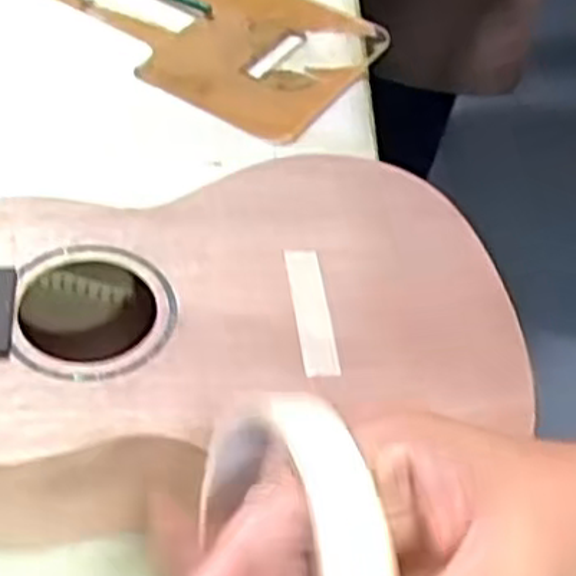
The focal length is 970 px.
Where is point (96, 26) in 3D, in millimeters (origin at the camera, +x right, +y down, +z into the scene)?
(-136, -186, 672)

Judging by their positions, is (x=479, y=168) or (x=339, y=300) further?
(x=479, y=168)

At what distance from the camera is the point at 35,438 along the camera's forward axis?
37.0cm

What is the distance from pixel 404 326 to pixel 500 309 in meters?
0.04

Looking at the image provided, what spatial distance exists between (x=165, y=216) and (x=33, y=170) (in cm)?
19.0

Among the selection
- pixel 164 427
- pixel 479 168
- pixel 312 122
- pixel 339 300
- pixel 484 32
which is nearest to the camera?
pixel 164 427

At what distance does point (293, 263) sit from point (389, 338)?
2.22 inches

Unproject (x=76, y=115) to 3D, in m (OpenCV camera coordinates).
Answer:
(-0.139, -0.113, 0.624)

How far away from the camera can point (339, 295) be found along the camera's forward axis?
43.7 centimetres

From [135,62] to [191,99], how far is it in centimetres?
5.5

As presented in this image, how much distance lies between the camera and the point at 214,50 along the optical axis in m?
0.66

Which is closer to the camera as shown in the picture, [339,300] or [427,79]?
[339,300]

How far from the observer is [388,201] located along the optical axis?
1.587 ft

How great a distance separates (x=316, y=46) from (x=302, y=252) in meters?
0.28

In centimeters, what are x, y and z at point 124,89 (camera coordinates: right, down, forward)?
(-10.9, -13.1, 62.9)

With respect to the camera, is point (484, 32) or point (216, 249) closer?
point (216, 249)

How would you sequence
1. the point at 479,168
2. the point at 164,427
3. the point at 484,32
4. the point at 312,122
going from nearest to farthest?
1. the point at 164,427
2. the point at 312,122
3. the point at 484,32
4. the point at 479,168

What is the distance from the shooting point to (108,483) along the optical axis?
388 millimetres

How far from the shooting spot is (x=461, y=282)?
1.451ft

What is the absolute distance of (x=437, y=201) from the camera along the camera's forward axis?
487 mm

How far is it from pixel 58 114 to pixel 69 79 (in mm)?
28

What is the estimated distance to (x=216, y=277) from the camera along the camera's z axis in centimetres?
43.6

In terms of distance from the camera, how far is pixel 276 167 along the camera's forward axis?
483mm
